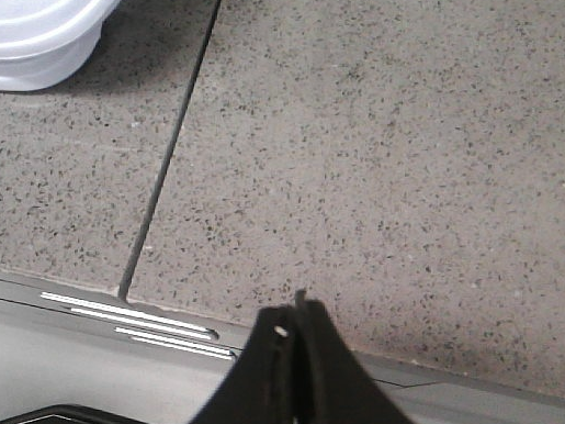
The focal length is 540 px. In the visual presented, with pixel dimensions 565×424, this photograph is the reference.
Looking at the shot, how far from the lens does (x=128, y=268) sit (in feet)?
0.848

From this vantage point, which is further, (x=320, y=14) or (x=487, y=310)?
(x=320, y=14)

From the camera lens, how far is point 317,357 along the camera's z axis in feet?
0.295

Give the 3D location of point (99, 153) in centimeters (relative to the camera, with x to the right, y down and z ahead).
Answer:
(-9.4, -3.0, 27.8)

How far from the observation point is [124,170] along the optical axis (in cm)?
27.5

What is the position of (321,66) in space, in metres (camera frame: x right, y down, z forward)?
(0.022, -0.080, 0.297)

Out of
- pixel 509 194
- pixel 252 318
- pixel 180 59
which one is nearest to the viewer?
pixel 252 318

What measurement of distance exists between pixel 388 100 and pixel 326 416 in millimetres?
239

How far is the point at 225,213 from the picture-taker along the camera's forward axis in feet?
0.878

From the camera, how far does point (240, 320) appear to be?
0.250 metres

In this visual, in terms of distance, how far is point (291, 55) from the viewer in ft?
0.982

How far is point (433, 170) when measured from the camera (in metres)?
0.276

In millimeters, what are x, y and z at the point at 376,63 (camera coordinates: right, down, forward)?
(52, -82, 298)

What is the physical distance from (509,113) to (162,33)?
195 mm

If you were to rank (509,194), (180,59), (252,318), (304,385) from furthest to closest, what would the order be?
(180,59) → (509,194) → (252,318) → (304,385)

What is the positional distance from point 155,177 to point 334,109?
0.330ft

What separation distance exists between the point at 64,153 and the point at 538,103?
0.822ft

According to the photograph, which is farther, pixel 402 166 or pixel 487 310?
pixel 402 166

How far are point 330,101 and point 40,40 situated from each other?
5.63 inches

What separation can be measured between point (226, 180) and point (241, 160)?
1.3 centimetres

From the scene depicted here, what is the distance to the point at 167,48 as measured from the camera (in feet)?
0.985

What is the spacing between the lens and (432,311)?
9.91 inches

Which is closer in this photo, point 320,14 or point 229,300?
point 229,300
